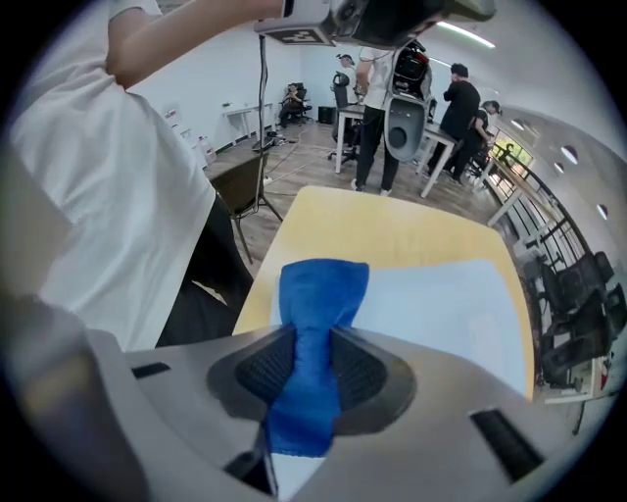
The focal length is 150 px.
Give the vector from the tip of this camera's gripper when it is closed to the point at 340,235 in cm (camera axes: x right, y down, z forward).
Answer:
(5.4, -8.3, 16.5)

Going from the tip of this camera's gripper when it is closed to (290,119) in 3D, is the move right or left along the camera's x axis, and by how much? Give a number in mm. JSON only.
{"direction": "left", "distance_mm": 712}

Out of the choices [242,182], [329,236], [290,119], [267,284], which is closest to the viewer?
[267,284]

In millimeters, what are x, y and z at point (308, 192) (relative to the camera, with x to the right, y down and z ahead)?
(-18, -142, 340)

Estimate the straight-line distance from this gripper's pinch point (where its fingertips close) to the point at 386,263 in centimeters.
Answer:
18.9

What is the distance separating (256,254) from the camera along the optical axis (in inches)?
45.10

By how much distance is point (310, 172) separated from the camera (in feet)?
5.887

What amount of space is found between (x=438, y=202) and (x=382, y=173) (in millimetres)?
870

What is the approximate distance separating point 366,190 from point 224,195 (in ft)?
4.928

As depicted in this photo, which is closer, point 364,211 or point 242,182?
point 364,211

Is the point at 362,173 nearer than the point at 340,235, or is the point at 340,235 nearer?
the point at 340,235

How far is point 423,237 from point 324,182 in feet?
5.260

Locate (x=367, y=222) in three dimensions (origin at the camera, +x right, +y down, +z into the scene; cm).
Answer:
(10.7, -6.1, 28.8)

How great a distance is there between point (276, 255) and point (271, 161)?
2.327m

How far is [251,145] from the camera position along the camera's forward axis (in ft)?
8.255

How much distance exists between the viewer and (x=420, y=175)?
193.3 centimetres

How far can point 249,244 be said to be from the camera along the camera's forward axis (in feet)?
3.931

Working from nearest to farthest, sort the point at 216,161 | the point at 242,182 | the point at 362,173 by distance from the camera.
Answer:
the point at 242,182 → the point at 362,173 → the point at 216,161

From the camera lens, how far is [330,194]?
33.4cm

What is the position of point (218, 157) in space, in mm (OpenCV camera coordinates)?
(-1917, -1882, 2338)

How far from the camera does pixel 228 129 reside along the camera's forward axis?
2.369 metres

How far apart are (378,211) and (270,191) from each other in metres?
1.544

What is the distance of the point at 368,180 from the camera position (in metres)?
1.738

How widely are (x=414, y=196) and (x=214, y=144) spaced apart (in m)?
3.692

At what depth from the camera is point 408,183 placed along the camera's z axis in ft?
5.747

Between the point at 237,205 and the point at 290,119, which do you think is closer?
the point at 237,205
